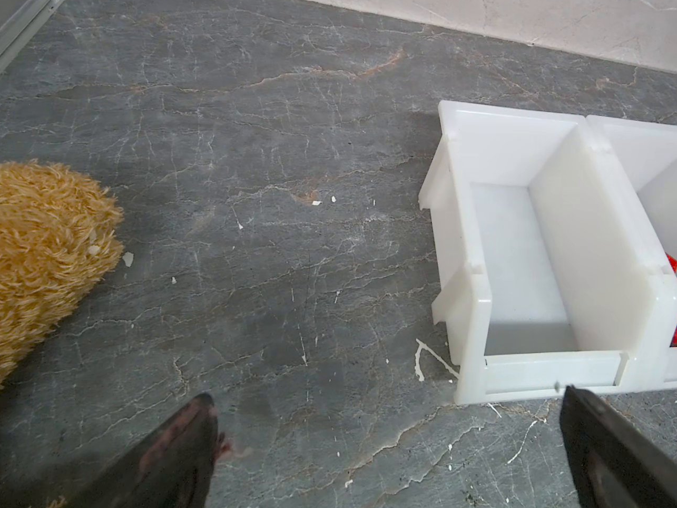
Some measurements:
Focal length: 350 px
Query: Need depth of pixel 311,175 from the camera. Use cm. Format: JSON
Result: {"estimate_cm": 30.0}
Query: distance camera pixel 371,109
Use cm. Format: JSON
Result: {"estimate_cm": 33.7}
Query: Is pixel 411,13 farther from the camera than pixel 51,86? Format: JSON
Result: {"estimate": true}
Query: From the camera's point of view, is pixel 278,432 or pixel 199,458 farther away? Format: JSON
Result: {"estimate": "pixel 278,432"}
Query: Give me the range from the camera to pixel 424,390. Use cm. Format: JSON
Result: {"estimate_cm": 23.1}
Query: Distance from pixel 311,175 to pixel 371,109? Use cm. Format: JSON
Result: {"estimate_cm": 9.7}
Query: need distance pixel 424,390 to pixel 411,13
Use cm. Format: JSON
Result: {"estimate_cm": 41.1}
